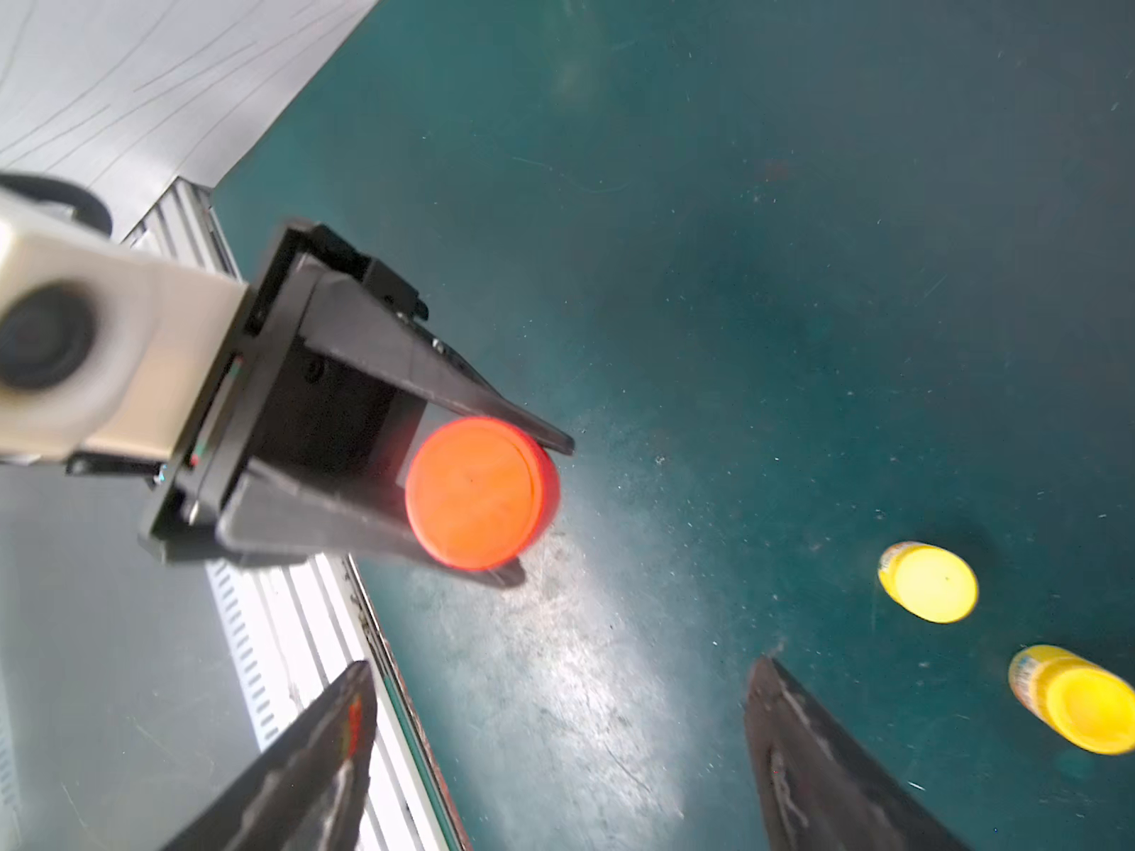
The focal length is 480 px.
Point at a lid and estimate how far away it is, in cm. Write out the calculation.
Position in the image: (484, 476)
Edge pixels: (423, 546), (531, 438)
Apparent size = √((531 − 423)² + (546 − 438)²) = 153 px
Real size ≈ 3.4 cm
Depth = focal length × real size ÷ apparent size = 480 × 3.4 ÷ 153 = 10.7 cm
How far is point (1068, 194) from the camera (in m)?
0.271
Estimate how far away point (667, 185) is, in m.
0.355
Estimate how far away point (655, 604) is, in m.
0.314
